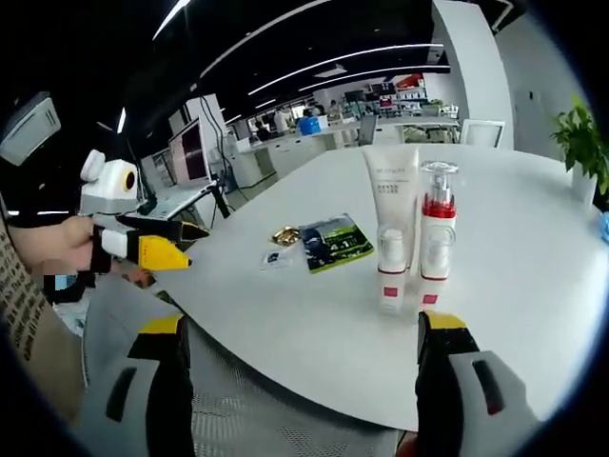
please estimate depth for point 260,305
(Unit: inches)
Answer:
About 11.6 inches.
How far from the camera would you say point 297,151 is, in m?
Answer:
I'd estimate 2.774 meters.
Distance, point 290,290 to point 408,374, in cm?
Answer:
approx 21.4 centimeters
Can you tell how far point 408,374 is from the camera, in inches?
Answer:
5.6 inches, roughly.
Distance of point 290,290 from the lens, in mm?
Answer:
Roughly 307 millimeters from the viewpoint.
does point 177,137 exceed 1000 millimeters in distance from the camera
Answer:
No
